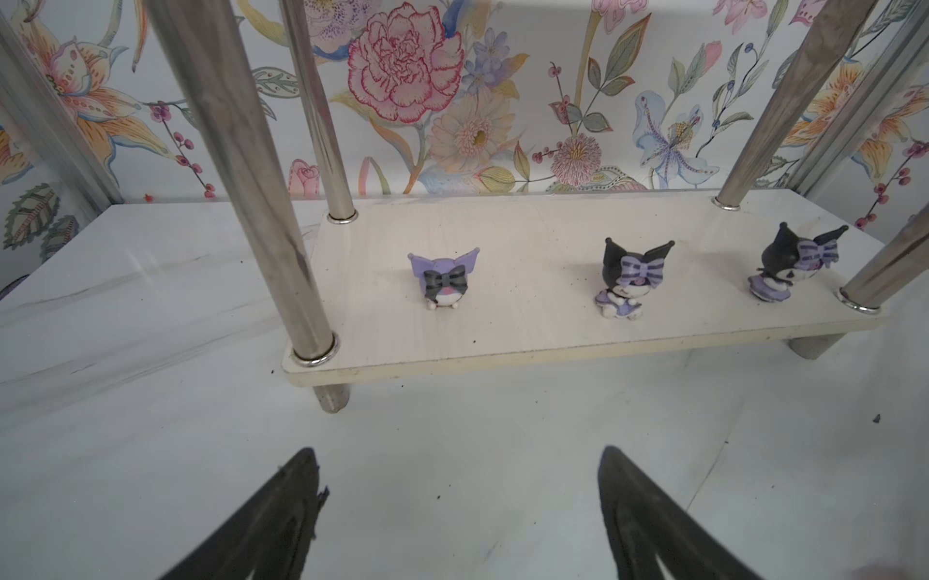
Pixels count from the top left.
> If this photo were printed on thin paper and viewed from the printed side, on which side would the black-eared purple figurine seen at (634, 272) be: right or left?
right
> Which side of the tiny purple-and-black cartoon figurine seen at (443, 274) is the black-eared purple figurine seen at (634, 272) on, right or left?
right
